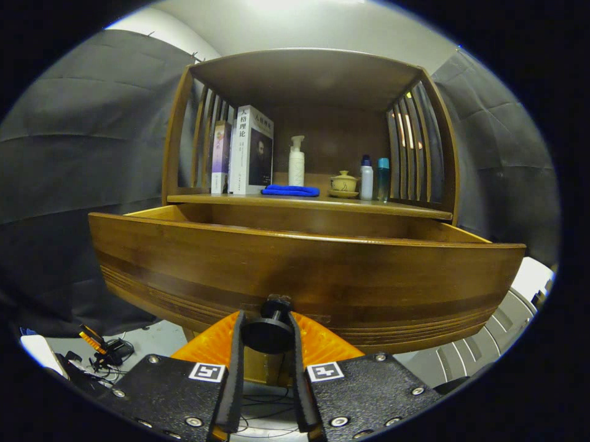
pixel (x=338, y=342)/pixel (x=174, y=298) closer to camera:
pixel (x=338, y=342)
pixel of the blue cloth:
(x=290, y=191)
the pump bottle distance from lens:
550 millimeters
depth at the lidded cup:
522 millimeters
larger camera distance pixel (x=244, y=129) or pixel (x=129, y=138):
pixel (x=129, y=138)
round dark knob position in the image:
(x=268, y=331)
